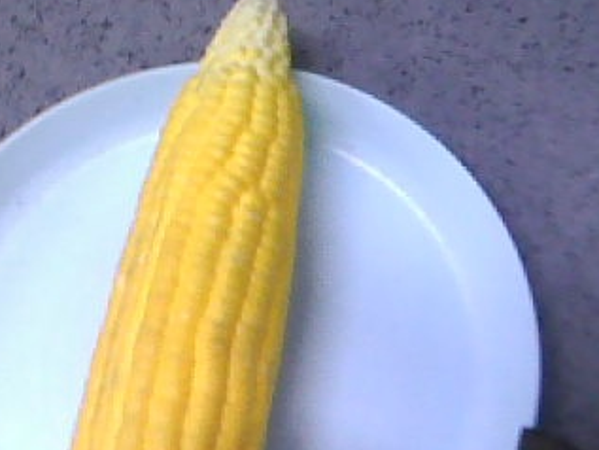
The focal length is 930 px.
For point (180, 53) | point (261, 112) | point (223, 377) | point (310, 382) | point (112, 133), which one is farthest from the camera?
point (180, 53)

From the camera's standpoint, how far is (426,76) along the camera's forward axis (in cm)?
30.5

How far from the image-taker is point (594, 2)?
12.25 inches

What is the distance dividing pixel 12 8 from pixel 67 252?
3.65 inches

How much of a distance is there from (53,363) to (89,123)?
7.5 cm

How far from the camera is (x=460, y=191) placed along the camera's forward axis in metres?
0.271

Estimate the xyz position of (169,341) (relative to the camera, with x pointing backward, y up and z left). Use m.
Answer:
(-0.229, -0.029, 0.032)

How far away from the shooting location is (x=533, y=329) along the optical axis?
0.256m

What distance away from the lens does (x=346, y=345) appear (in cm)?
27.3

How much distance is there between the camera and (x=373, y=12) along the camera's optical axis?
12.32 inches

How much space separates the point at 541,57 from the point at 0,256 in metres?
0.181

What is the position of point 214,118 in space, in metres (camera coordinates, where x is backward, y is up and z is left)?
(-0.250, 0.029, 0.023)

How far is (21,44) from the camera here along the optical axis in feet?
1.032

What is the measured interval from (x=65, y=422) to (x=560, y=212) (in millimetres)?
161

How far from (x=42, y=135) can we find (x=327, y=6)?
0.103 metres

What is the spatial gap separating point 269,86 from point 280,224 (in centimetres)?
3.9

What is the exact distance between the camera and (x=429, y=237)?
0.916ft

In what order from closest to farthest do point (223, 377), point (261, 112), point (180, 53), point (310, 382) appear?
point (223, 377) < point (261, 112) < point (310, 382) < point (180, 53)

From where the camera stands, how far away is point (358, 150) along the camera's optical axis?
28.5cm

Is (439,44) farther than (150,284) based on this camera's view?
Yes

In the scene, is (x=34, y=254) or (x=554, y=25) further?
(x=554, y=25)

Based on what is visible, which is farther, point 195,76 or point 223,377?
point 195,76

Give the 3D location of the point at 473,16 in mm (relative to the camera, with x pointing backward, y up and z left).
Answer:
(-311, 67, -56)
